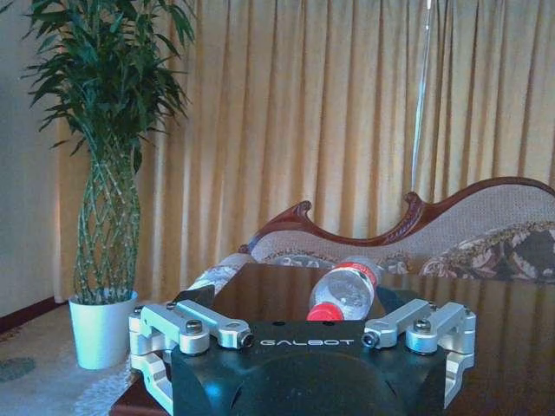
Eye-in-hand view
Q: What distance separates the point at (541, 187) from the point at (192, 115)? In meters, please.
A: 2.102 meters
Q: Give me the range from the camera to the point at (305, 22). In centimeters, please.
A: 228.2 centimeters
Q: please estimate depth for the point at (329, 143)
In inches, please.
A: 91.0 inches
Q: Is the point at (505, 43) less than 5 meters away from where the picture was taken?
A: yes
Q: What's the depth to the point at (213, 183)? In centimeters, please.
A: 240.3 centimeters
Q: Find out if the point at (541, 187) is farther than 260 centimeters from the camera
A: no
